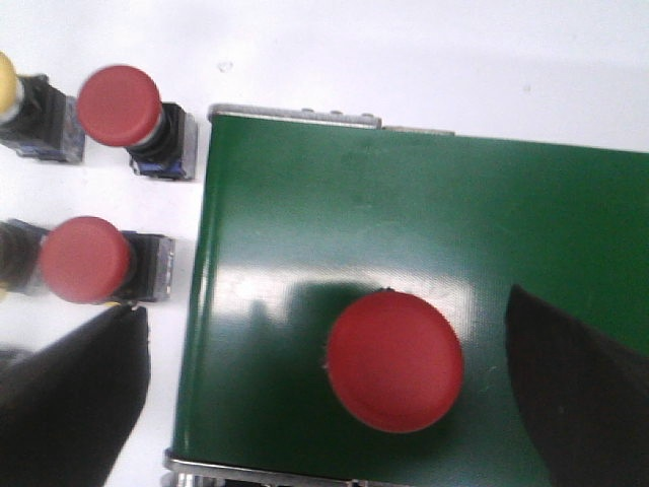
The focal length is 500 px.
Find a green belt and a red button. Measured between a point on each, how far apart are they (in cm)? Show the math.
Green belt: pixel (407, 204), depth: about 22.0 cm
Red button: pixel (395, 359), depth: about 13.0 cm
Gap in the image plane: about 4.7 cm
Depth gap = 22.0 - 13.0 = 9.0 cm
Distance = sqrt(gap in the image plane^2 + depth gap^2) = sqrt(4.7^2 + 9.0^2) = 10.2 cm
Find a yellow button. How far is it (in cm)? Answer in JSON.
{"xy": [5, 86], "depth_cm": 22.9}
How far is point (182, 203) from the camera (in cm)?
29.5
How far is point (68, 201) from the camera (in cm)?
29.7
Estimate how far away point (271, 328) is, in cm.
21.5
